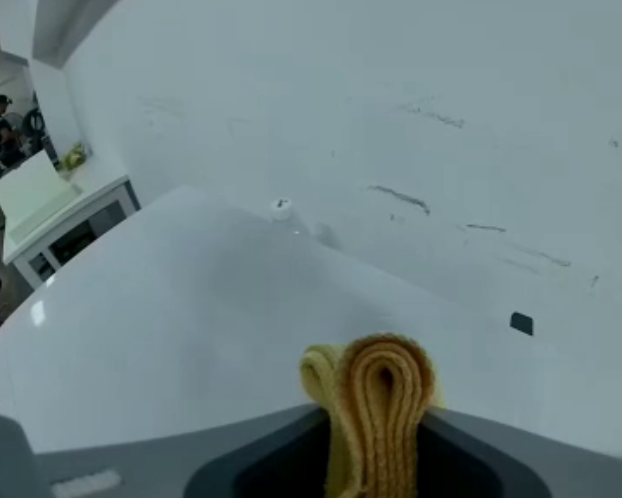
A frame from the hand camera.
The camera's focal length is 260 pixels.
> By how much does the camera's distance to the spot at (x=223, y=422) exceed its distance to the cloth seen at (x=380, y=415)? A rough figure will do.
Around 5 cm.
> I'd like to know which is nearer the camera: the spot at (x=368, y=38) or the spot at (x=538, y=89).
The spot at (x=538, y=89).
> Give the depth of the spot at (x=289, y=277) relative to the camera. A rough figure will do.
Around 20 cm.
> What distance separates the spot at (x=184, y=332) from the camera? A rough figure will do.
Around 17 cm.
> What's the depth to the spot at (x=342, y=242)? A rough figure will do.
Around 40 cm.
